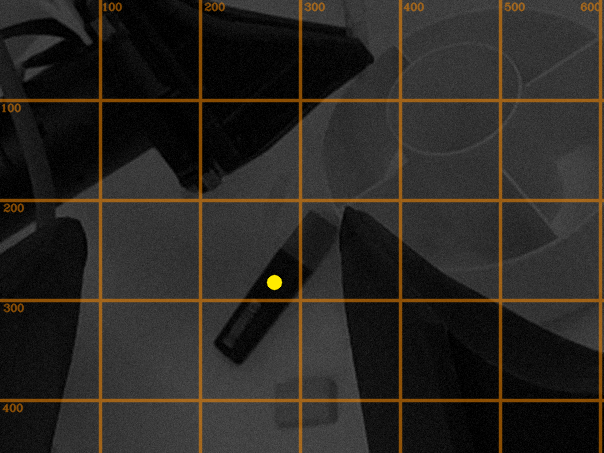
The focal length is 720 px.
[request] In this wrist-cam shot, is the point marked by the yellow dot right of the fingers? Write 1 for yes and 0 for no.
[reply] 1
